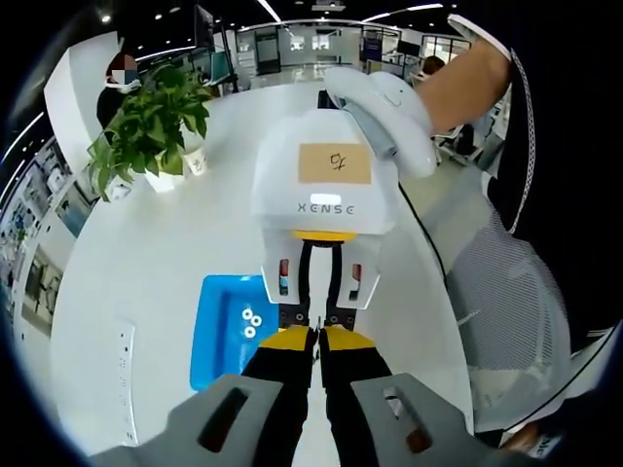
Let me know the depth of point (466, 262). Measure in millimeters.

Around 283 millimeters

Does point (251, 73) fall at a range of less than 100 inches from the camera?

No

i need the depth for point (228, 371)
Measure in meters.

Around 0.223 meters

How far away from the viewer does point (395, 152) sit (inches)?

Around 3.0 inches

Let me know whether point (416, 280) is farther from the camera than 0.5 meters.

No

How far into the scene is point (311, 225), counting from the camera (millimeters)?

Around 73 millimeters

